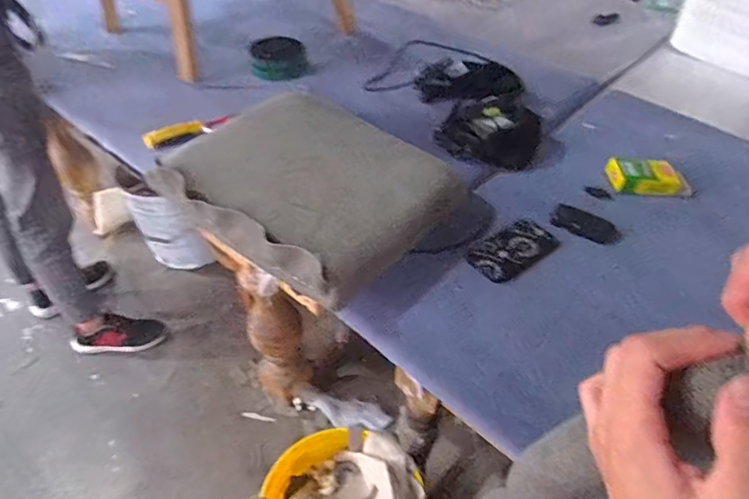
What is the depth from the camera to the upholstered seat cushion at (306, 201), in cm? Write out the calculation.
Edges: (147, 175), (467, 193)
Physical size parallel to the image plane ≈ 52.0 cm
Size in the image = sqrt((467 - 147)^2 + (193 - 175)^2) = 321 px
Focal length ≈ 490 px
Distance = focal length * physical size / size in the image = 490 * 52.0 / 321 = 79.4 cm
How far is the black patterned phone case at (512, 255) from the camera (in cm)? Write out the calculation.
Edges: (476, 271), (548, 231)
Physical size parallel to the image plane ≈ 14.1 cm
Size in the image = sqrt((548 - 476)^2 + (271 - 231)^2) = 82 px
Distance = focal length * physical size / size in the image = 490 * 14.1 / 82 = 84.3 cm
